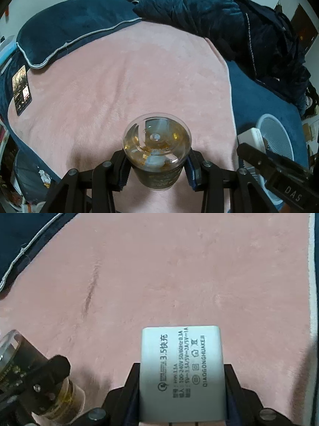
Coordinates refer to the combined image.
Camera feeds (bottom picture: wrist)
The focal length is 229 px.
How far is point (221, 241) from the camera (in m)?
0.29
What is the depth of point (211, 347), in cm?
10.9
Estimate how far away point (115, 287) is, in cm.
30.6
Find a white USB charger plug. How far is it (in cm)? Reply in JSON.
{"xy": [181, 373], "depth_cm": 10.4}
